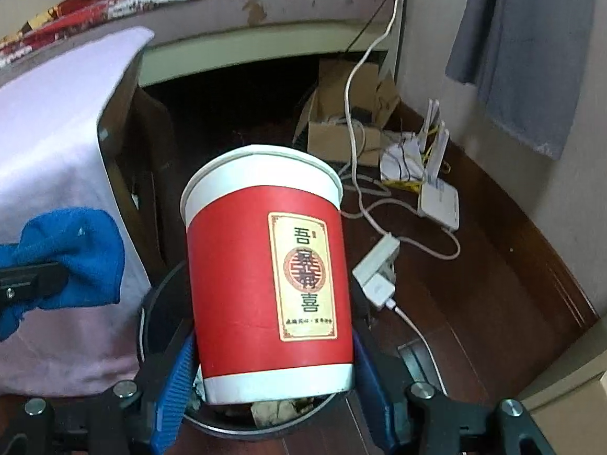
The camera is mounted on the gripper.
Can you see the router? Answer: yes
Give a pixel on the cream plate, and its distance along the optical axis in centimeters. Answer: I can't spot any cream plate.
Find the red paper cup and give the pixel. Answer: (268, 271)
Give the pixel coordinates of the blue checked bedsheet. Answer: I don't see any blue checked bedsheet in this image.
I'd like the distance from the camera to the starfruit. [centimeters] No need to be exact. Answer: This photo doesn't show any starfruit.
